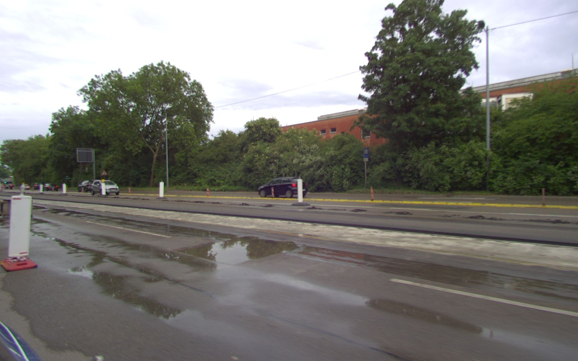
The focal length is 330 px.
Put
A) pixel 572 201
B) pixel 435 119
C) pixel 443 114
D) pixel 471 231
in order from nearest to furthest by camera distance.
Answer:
pixel 471 231 → pixel 572 201 → pixel 435 119 → pixel 443 114

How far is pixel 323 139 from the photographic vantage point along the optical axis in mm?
38823

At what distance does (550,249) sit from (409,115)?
690 inches

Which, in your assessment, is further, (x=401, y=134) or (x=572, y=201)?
(x=401, y=134)

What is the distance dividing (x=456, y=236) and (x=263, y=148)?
1111 inches

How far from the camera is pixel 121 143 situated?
4620 cm

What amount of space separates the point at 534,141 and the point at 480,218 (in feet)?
44.6

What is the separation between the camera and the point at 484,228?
8.26 meters

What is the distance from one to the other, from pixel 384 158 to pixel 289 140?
11.3 m

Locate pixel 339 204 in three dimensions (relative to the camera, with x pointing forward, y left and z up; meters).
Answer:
(16.54, -2.49, -1.15)

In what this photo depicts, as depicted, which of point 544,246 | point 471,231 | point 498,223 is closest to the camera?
point 544,246

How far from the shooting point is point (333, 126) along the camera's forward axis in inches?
1491

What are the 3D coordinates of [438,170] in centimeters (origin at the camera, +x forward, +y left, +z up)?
(2169, -957, 64)

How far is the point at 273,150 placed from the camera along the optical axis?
32533 millimetres

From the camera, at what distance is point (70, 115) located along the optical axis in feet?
215

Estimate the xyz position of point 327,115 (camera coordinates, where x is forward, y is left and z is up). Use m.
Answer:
(43.44, -4.91, 8.14)

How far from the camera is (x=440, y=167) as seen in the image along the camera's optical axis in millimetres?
21722

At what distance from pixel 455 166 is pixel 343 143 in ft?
35.2

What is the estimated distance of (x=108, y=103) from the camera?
147 feet

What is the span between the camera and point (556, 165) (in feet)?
58.5

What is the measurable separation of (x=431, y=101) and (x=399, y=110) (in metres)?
2.69

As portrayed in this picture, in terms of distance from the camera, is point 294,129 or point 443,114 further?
point 294,129

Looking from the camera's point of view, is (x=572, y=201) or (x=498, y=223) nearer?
(x=498, y=223)
